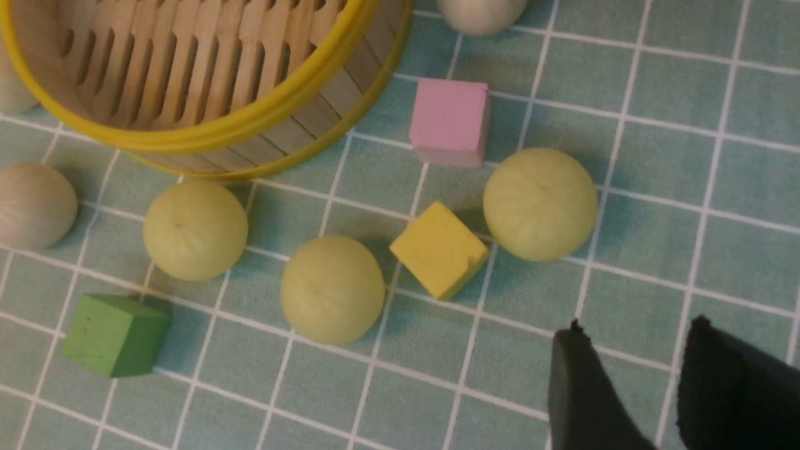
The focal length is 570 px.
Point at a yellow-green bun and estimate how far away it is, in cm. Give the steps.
Pixel: (540, 204)
Endpoints: (483, 204), (598, 204)
Span in the image = 598 - 483 = 115 px
Actual span ≈ 5.4 cm
Distance = focal length × actual span / span in the image = 570 × 5.4 / 115 = 26.8 cm
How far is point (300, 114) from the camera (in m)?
0.285
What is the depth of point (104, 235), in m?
0.346
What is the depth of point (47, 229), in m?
0.330
